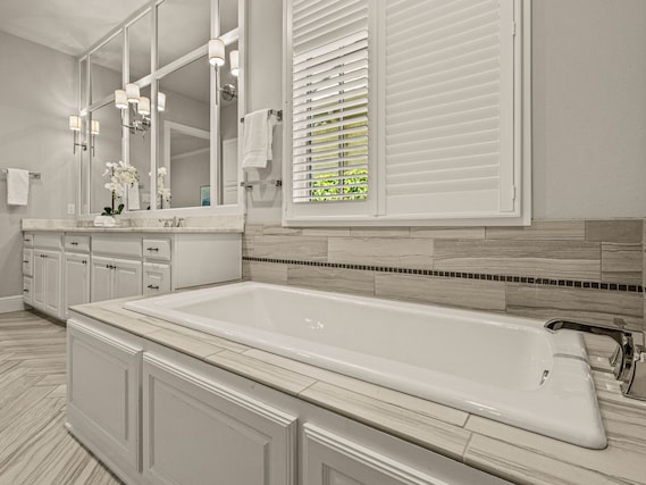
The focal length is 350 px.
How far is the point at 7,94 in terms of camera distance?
347cm

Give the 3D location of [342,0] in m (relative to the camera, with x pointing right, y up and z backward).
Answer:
(0.10, 1.34, -1.93)

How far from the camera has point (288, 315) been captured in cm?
187

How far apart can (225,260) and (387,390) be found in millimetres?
1742

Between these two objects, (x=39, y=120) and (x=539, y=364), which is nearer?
(x=539, y=364)

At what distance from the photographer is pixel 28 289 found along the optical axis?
342cm

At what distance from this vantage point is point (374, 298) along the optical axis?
5.55ft

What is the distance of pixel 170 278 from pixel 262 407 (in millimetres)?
1430

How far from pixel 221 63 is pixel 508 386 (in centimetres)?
262

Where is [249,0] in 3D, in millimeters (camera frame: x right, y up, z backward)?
(-523, 1701, -2418)

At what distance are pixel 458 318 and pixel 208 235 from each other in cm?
156

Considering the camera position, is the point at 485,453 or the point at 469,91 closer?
the point at 485,453

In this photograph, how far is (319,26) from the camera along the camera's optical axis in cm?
202

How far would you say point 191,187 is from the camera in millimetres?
2852

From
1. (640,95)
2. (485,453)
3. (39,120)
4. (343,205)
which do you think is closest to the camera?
(485,453)

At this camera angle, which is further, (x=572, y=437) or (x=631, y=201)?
(x=631, y=201)

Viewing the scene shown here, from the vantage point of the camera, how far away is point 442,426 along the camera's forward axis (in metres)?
0.63

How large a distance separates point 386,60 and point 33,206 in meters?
4.03

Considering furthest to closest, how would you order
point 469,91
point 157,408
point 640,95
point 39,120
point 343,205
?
point 39,120, point 343,205, point 469,91, point 640,95, point 157,408

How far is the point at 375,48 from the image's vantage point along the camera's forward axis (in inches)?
71.0

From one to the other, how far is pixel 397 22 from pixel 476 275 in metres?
1.29

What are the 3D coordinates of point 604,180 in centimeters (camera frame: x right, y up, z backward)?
(104, 23, -132)

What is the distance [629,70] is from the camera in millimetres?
1278
